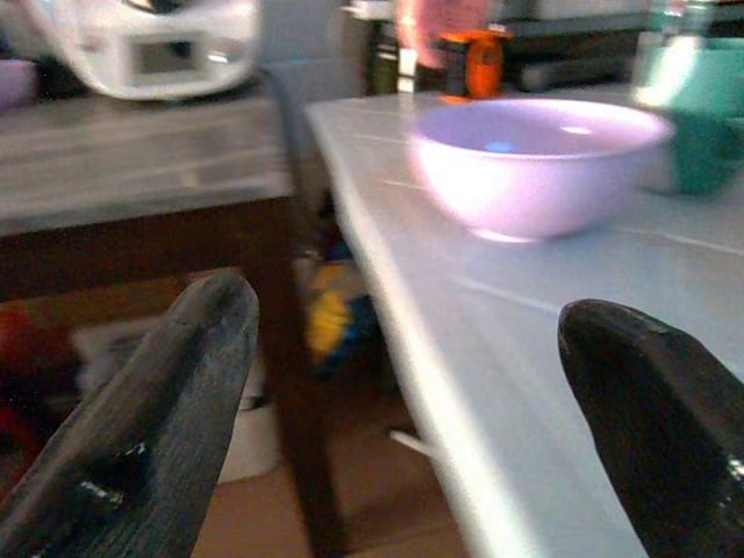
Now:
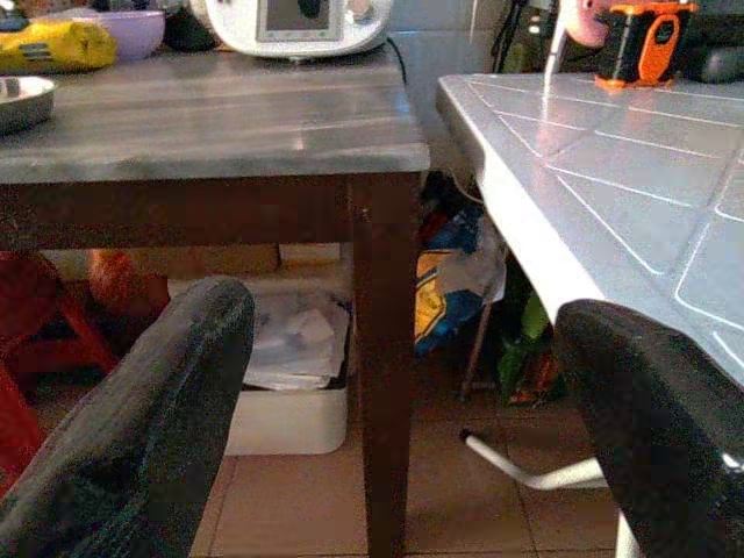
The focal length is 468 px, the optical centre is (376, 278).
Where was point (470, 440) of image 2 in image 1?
[393, 433]
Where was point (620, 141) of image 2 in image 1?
hidden
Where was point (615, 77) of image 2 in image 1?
[453, 94]
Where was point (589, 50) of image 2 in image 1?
[439, 71]
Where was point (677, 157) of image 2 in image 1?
hidden
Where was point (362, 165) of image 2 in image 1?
[231, 197]
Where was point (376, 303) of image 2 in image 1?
[269, 318]
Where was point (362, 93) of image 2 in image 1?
[233, 129]
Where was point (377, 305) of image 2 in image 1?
[270, 319]
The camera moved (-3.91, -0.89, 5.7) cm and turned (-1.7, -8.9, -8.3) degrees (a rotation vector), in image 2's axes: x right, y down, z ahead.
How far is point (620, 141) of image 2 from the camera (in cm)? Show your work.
Match in image 1: hidden, so can't triangulate
Depth by eye ≈ 37.5 cm
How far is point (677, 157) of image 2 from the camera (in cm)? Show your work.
Match in image 1: hidden, so can't triangulate
Depth by eye ≈ 34.0 cm
